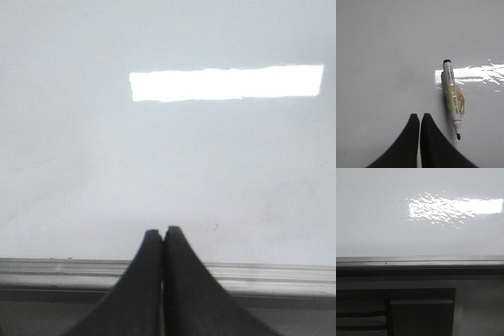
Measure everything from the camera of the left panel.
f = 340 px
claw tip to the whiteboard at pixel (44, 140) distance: 19 centimetres
